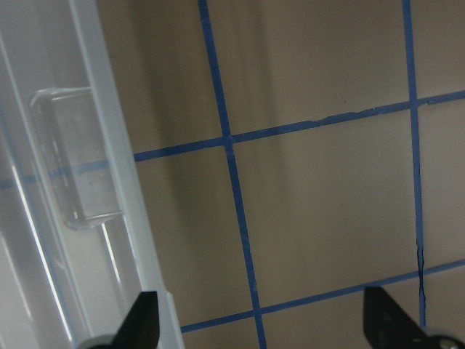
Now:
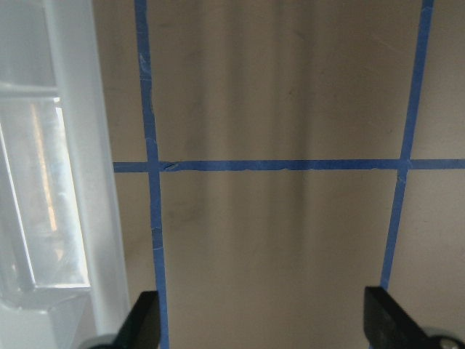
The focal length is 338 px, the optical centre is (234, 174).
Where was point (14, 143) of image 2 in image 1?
out of view
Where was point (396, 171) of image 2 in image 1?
[223, 147]
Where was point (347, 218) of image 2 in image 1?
[196, 192]
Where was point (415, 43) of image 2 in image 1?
[203, 46]
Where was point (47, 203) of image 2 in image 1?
out of view
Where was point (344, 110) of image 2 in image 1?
[165, 107]
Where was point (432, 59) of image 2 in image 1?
[221, 56]
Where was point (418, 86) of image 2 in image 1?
[217, 78]
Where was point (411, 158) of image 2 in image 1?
[232, 134]
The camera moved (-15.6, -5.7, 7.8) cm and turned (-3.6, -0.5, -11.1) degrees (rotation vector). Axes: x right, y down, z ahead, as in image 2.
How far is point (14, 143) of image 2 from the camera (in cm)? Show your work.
Same point in image 1: out of view, so can't triangulate
Depth by eye ≈ 27.8 cm
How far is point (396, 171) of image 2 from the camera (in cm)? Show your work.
Same point in image 1: (223, 147)
Lens distortion: small
Corrected for the turn = (223, 147) rotated by (3.6, 0.5, 11.1) degrees = (233, 124)
Parallax in x = 233 - 396 = -163 px
Pixels from centre = 233 - 234 = -1 px
Depth = (focal length × move right - pixels from centre × move ahead) / parallax = (338 × (-15.6) - (-1) × 7.8) / (-163) = (-5272.8 - (-7.8)) / (-163) = -5265 / (-163) = 32.3 cm
